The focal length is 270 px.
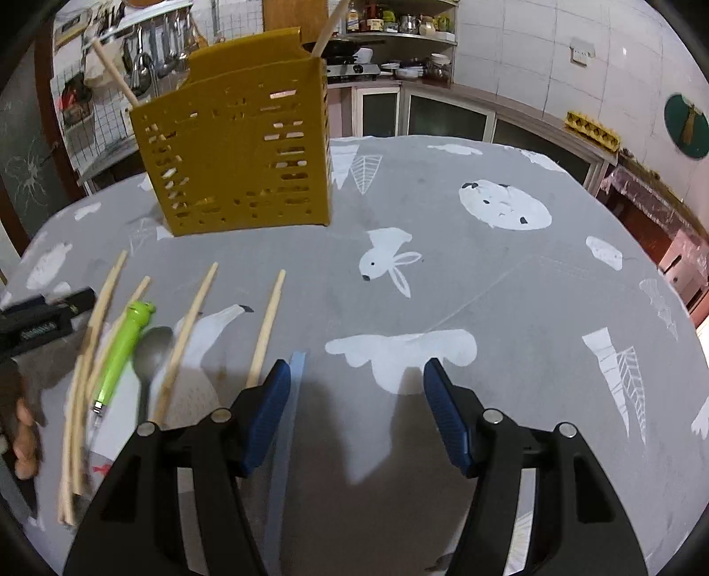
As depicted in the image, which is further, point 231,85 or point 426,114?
point 426,114

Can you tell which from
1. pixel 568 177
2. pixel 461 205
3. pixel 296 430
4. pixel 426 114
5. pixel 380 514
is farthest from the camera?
pixel 426 114

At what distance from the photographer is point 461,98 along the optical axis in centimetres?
94.1

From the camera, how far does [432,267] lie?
0.179 m

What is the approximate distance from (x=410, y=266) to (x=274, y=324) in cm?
9.5

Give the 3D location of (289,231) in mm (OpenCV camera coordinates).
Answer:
(-52, -48, 208)

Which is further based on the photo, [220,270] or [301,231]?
[301,231]

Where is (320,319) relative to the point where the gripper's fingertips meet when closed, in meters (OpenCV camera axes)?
(-0.021, -0.021, 0.024)

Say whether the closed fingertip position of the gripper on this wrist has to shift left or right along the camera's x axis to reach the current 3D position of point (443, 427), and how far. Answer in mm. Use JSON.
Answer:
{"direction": "right", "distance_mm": 29}

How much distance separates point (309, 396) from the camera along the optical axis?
4.87 inches

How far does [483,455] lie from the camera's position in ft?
0.197

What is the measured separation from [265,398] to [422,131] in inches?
60.07

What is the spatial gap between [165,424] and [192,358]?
43 millimetres

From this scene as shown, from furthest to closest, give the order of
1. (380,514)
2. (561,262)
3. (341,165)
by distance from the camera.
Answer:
(341,165)
(561,262)
(380,514)

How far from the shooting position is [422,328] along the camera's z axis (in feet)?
0.488

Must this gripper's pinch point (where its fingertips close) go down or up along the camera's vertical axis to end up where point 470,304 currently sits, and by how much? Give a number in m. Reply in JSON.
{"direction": "up", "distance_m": 0.028}

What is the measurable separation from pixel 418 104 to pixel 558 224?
1297 mm

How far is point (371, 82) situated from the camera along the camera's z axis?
1037 millimetres

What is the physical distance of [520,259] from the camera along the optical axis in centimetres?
18.6

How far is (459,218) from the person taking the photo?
0.712ft

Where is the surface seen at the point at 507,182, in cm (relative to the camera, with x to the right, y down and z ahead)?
(18.3, -13.1, 27.4)

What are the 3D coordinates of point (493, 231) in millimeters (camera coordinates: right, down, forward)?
(117, -51, 207)

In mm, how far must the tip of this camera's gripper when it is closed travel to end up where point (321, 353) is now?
22

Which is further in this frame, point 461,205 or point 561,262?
point 461,205

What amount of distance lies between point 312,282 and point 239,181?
9.8 centimetres

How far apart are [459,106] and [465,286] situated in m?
1.234

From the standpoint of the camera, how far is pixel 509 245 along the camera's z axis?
19.7cm
